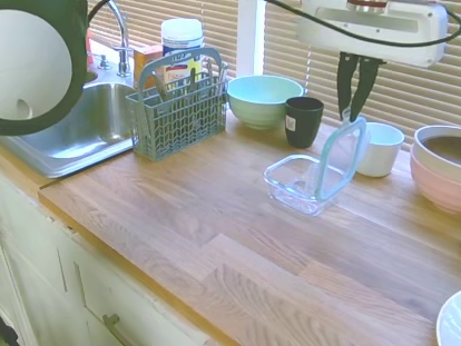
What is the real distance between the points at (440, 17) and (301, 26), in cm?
18.7
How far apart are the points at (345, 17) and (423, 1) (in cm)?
10.3
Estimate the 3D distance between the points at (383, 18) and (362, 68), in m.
0.070
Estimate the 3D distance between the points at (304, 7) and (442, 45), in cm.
19.0
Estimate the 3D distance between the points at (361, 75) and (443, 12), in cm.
12.4
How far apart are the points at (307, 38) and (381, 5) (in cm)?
11.4
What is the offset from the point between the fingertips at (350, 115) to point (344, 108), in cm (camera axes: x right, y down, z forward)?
-1.1, -0.9, -0.9
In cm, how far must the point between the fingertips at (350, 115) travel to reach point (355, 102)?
2.7
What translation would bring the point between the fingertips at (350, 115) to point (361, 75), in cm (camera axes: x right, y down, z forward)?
0.2, -5.1, -4.1
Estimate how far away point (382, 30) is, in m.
0.553
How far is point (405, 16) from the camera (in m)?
0.532
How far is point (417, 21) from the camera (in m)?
0.525
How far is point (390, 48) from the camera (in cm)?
55.3
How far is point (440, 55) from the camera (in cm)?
52.6
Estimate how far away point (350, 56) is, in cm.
59.9
